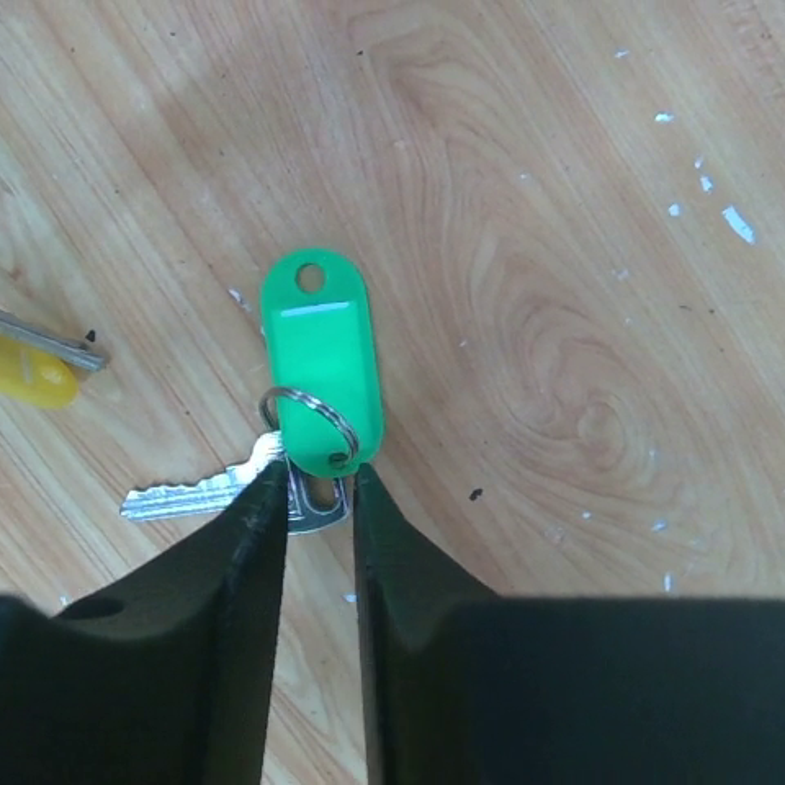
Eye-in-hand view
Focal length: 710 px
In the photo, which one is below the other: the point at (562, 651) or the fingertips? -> the point at (562, 651)
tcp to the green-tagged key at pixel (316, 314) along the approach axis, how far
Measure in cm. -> 2.3
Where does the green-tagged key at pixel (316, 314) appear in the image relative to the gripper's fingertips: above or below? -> above
